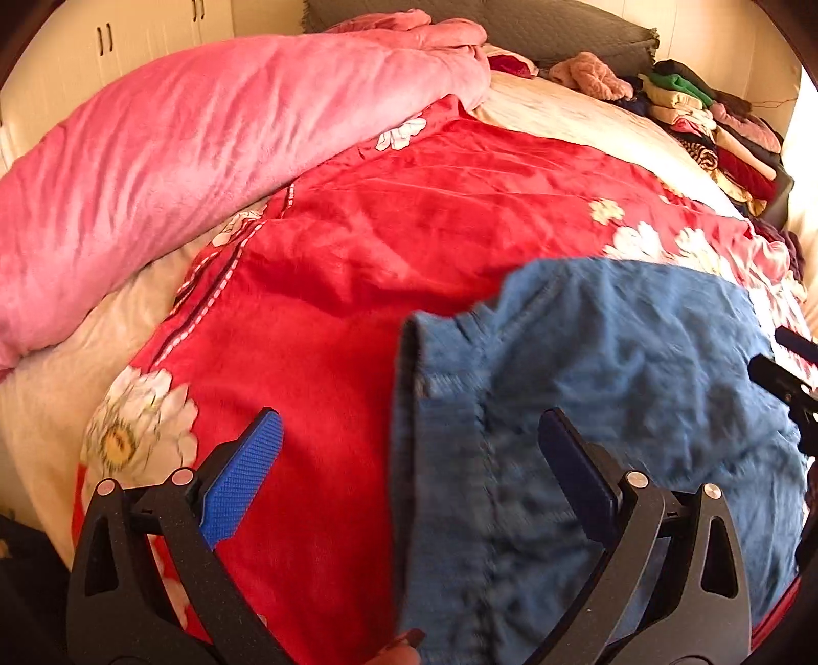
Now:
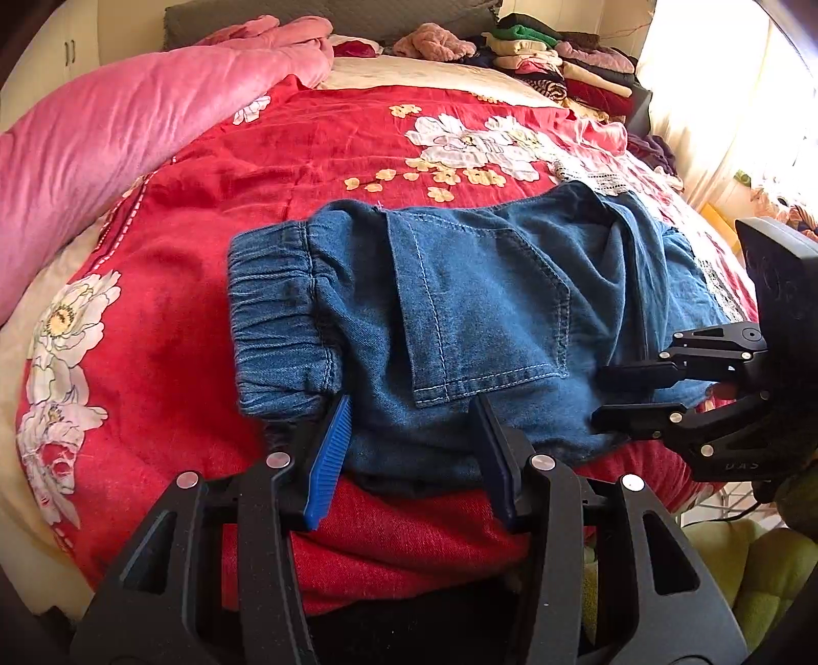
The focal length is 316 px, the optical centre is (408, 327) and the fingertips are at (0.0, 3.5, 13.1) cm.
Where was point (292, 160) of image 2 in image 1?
[461, 272]
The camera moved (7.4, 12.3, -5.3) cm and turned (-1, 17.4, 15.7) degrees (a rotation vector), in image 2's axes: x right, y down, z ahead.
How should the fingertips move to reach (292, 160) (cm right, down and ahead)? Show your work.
Same point in image 1: (461, 272)
Lens distortion: too large to triangulate
Depth ~ 26.5 cm
Right of the camera ~ -11.5 cm
Down from the camera ~ -16.4 cm
Offset = (right, down, depth) - fingertips = (-11.5, -16.4, 26.5) - (0.0, 3.5, 13.1) = (-11.5, -19.9, 13.4) cm
Is that point where the fingertips would close? no
